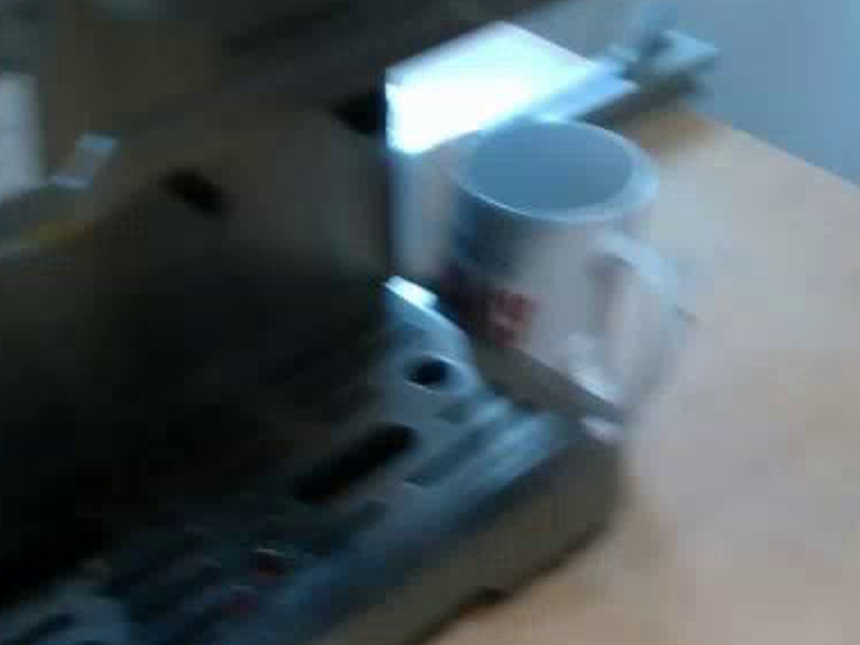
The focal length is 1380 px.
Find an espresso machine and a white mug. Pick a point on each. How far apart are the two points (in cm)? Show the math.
Espresso machine: at (23, 420), depth ≈ 47.4 cm
White mug: at (518, 313), depth ≈ 57.5 cm
Gap across the image ≈ 19.2 cm
Depth gap = 57.5 - 47.4 = 10.1 cm
Total distance = sqrt(gap across the image^2 + depth gap^2) = sqrt(19.2^2 + 10.1^2) = 21.7 cm
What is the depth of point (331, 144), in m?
0.506
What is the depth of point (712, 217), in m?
0.715
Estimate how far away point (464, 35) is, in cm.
35.3
